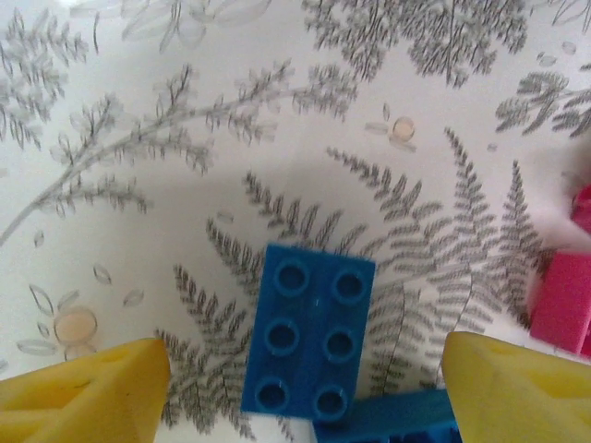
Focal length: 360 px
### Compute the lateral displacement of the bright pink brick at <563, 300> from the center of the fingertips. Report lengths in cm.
right by 8.4 cm

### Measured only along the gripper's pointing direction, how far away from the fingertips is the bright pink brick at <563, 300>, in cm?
around 2.3 cm

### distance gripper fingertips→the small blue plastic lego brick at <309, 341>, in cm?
around 0.6 cm

